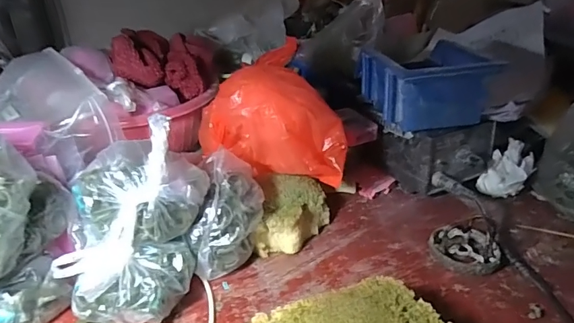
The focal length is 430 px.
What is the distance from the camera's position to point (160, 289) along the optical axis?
365 mm

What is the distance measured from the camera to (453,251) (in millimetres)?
450

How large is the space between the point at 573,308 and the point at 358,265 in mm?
197

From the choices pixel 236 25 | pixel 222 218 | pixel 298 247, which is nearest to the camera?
pixel 222 218

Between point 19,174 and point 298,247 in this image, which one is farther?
point 298,247

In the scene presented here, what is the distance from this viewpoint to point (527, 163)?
54.0cm

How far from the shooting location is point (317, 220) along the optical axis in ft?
1.595

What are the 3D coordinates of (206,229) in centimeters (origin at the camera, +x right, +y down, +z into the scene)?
(-7.7, 6.5, 41.3)

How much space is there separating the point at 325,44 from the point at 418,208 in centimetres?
30.7

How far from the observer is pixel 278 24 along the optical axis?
0.774m

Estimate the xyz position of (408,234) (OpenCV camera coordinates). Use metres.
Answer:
(0.137, 0.082, 0.485)

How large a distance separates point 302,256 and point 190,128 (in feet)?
0.827

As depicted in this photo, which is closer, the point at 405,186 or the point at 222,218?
the point at 222,218

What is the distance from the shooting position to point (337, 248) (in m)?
0.464

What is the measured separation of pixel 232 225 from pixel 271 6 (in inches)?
20.12

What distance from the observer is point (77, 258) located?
0.370 meters

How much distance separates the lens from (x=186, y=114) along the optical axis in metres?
0.592

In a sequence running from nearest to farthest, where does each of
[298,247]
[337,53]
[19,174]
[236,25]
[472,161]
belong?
[19,174], [298,247], [472,161], [337,53], [236,25]

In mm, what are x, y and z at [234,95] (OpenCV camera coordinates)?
(-55, -69, 449)

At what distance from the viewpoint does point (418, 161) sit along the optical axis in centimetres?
52.6

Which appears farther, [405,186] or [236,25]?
[236,25]

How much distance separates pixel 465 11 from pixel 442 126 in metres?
1.793

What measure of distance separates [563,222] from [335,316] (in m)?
0.345
